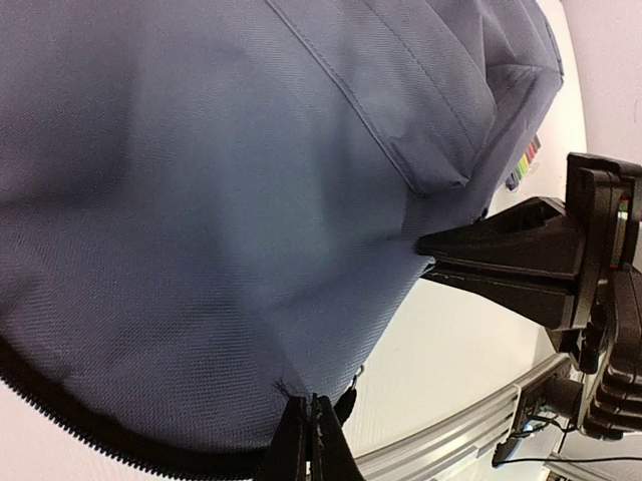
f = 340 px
**what depth is the point at (80, 185) at
Give it in centimeters.**
11.8

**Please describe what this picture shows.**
The picture shows robotic grippers handling a piece of fabric with a dark toothed edge on a pale surface.

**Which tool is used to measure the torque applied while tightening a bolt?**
A torque wrench

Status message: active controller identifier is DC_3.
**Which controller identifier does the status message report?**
The status message reports the controller identifier DC_3.

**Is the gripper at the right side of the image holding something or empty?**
The gripper at the right is closed on the edge of a piece of fabric.

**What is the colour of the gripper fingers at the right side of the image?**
Black

